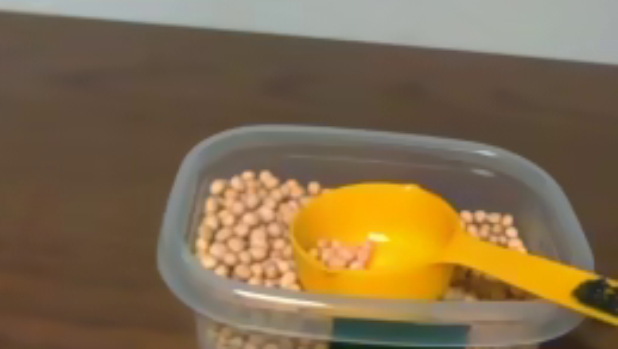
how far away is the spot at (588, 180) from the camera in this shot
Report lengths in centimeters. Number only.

48.4

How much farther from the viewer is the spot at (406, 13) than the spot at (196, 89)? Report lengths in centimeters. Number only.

8.5

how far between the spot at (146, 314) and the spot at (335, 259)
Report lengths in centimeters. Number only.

9.4

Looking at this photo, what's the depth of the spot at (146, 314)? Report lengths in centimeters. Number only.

34.8

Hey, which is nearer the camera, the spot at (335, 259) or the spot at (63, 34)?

spot at (335, 259)

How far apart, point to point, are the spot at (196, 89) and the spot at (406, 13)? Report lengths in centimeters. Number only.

19.0

